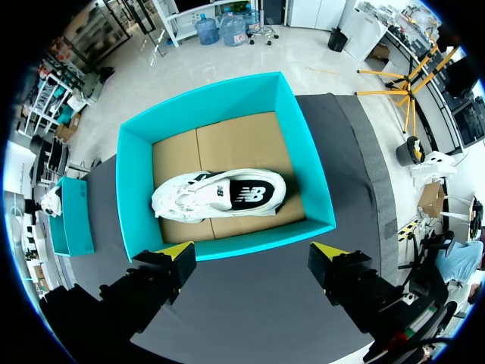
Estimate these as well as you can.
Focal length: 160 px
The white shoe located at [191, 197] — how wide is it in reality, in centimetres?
7.6 cm
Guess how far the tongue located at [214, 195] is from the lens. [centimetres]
26.3 cm
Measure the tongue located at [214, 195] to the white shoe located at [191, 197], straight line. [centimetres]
4.8 cm
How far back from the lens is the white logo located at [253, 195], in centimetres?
30.6 cm
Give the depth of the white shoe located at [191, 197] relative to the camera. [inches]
10.7 in
